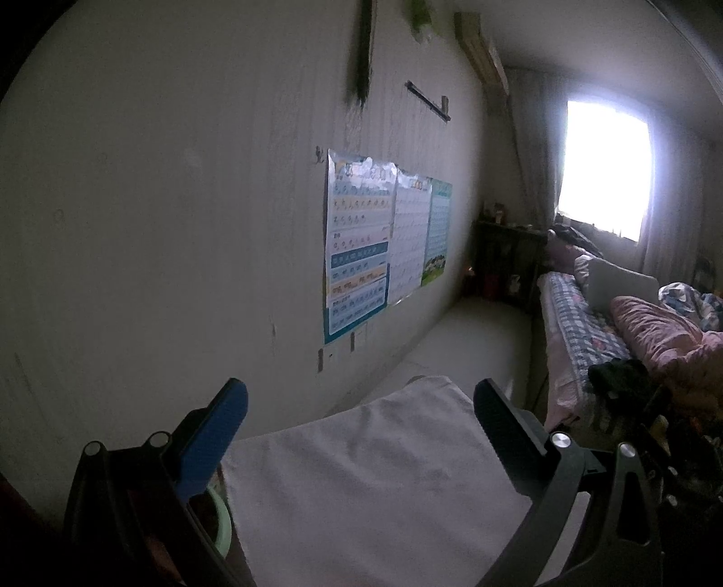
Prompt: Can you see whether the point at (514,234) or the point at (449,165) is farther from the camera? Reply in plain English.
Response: Out of the point at (514,234) and the point at (449,165), the one further from the camera is the point at (514,234).

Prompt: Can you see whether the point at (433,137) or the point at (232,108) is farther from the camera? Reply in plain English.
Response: Out of the point at (433,137) and the point at (232,108), the one further from the camera is the point at (433,137).

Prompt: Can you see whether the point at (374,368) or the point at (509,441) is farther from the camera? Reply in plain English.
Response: Out of the point at (374,368) and the point at (509,441), the one further from the camera is the point at (374,368).

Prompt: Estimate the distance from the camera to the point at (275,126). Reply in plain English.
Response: In this image, the depth of the point at (275,126) is roughly 0.496 metres.

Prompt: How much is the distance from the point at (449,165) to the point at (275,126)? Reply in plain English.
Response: The distance of the point at (449,165) from the point at (275,126) is about 1.239 metres.

